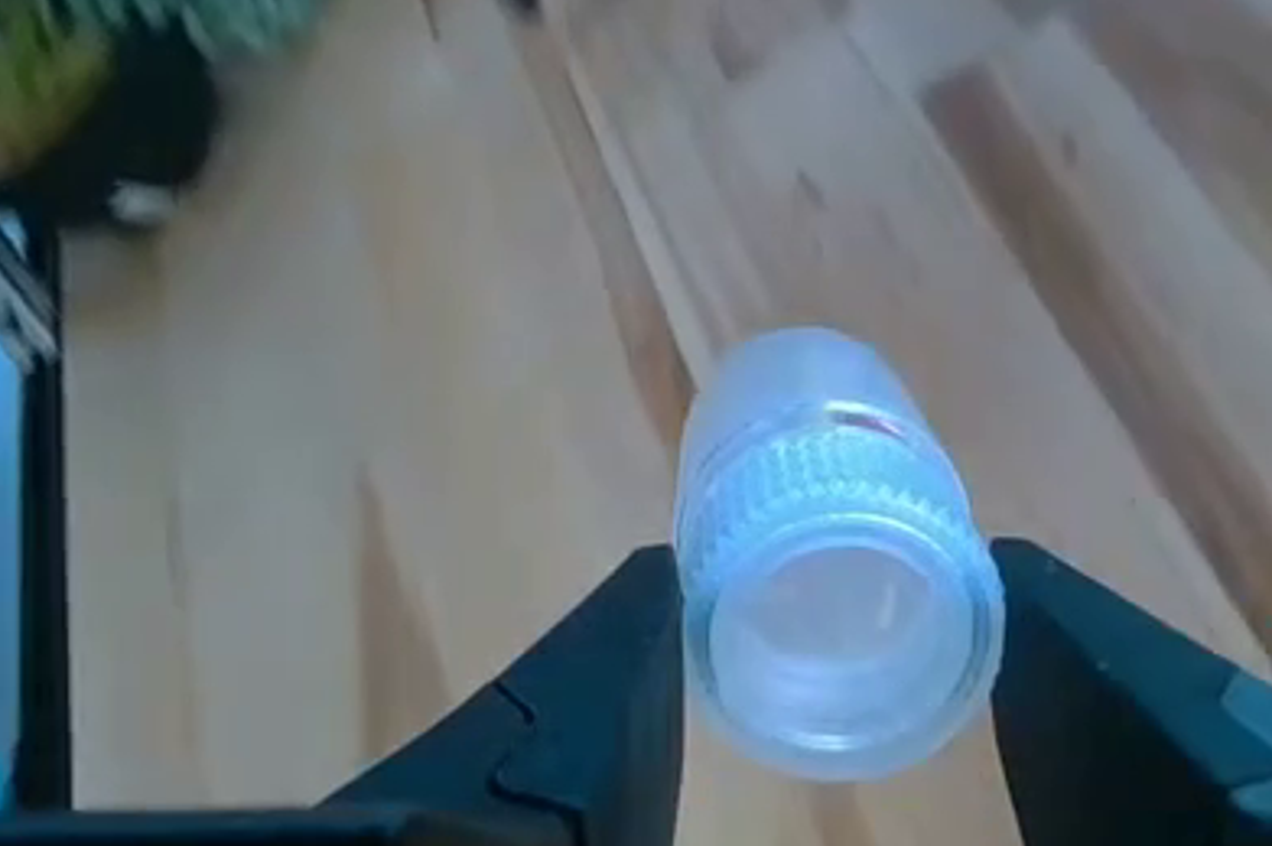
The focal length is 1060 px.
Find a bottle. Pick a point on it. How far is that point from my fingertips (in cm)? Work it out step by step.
Where the fingertips would meet: pixel (841, 585), depth ≈ 10.9 cm
Bottle: pixel (837, 571), depth ≈ 9.4 cm
Forward = object depth - fingertip depth = 9.4 - 10.9 = -1.5 cm
Right of the fingertips ≈ -0.2 cm
Down from the fingertips ≈ -0.4 cm
Distance = √(forward² + right² + down²) = √((-1.5)² + (-0.2)² + (-0.4)²) = 1.6 cm
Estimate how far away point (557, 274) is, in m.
0.32
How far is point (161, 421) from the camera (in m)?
0.36
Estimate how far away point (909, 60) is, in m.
0.29
